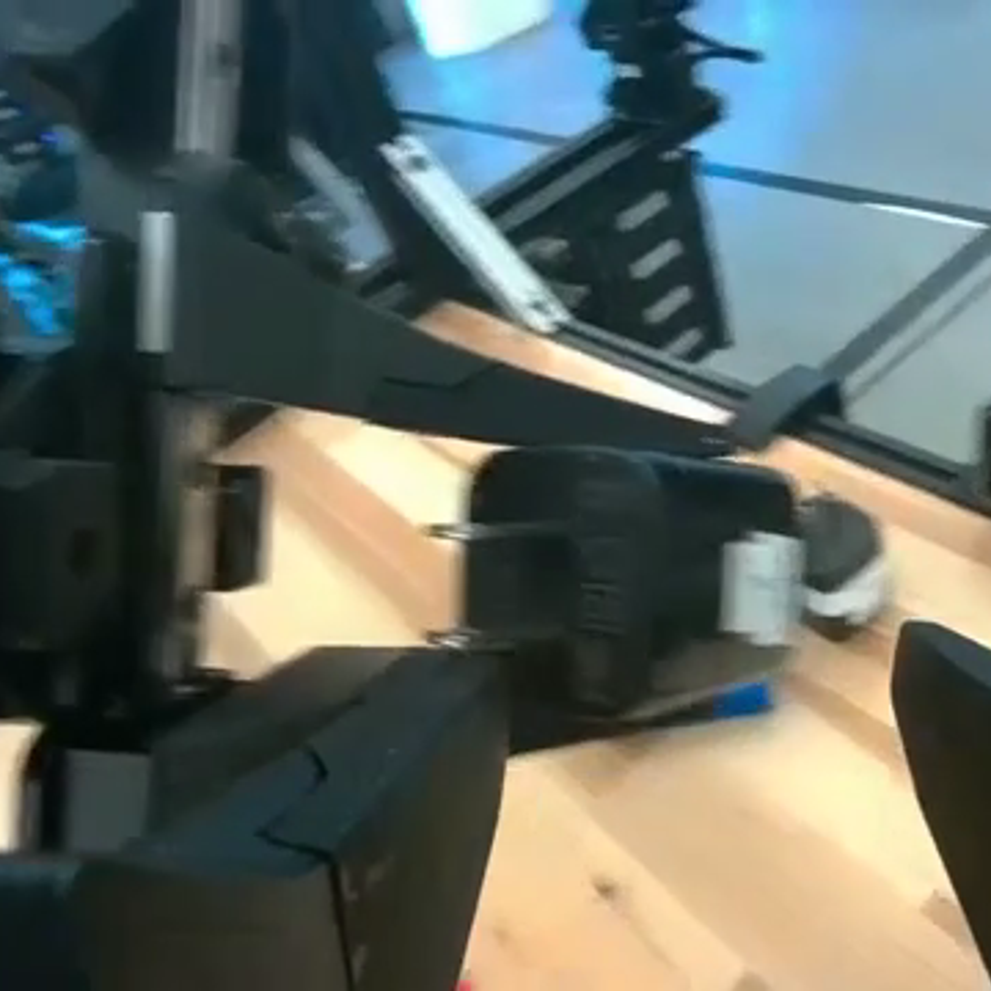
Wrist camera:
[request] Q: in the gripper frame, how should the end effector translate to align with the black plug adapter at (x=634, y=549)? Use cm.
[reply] left: 1.0 / up: 0.9
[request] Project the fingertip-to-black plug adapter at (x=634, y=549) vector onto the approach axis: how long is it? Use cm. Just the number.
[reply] 1.3
